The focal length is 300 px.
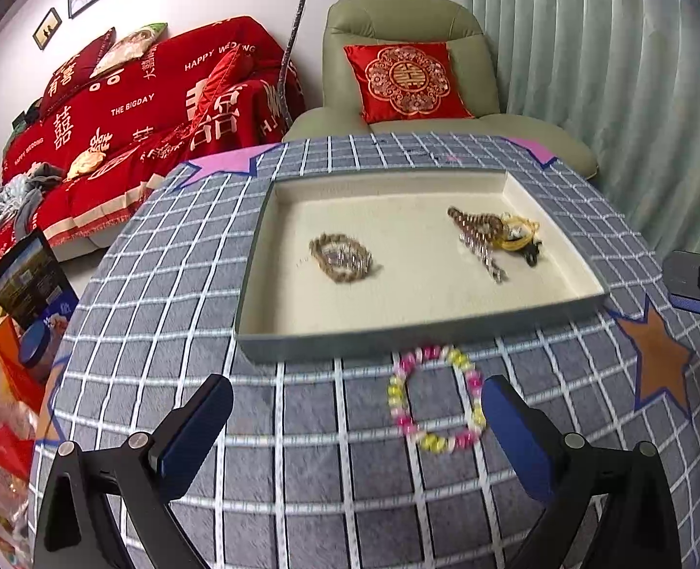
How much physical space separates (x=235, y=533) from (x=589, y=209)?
21.10 inches

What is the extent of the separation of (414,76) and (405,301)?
3.351 feet

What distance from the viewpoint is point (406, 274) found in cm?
24.6

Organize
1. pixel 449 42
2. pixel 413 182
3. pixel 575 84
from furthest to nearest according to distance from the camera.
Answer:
pixel 449 42
pixel 575 84
pixel 413 182

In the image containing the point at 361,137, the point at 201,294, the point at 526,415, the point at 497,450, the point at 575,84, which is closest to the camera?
the point at 526,415

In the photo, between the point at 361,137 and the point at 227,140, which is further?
the point at 227,140

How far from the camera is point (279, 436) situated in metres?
0.16

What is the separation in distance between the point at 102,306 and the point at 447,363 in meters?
0.34

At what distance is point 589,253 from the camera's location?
261 mm

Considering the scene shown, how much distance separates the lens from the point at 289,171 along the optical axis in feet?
1.32

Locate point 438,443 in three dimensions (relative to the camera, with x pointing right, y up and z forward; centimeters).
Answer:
(5.1, -9.1, 14.9)

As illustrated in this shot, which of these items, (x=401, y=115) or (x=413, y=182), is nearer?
(x=413, y=182)

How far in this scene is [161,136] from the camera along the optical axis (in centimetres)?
100.3

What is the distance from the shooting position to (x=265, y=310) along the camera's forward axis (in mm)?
225

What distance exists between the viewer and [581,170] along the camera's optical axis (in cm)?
66.4

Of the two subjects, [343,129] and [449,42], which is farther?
[449,42]

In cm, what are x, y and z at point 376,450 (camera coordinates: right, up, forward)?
(1.5, -9.6, 15.4)

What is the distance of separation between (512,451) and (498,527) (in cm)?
9.6

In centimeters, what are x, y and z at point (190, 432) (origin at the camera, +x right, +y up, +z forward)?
(-4.9, -4.5, 7.4)

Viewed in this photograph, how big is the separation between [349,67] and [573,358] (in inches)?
47.27

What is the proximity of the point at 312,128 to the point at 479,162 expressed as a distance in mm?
478

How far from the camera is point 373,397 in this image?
0.18m

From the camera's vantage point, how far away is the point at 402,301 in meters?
0.23
